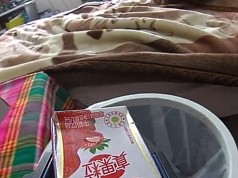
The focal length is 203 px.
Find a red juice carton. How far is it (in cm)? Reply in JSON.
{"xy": [106, 164], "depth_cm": 9.9}
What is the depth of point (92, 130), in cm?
11.9
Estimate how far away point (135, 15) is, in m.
0.818
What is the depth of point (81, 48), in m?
0.746
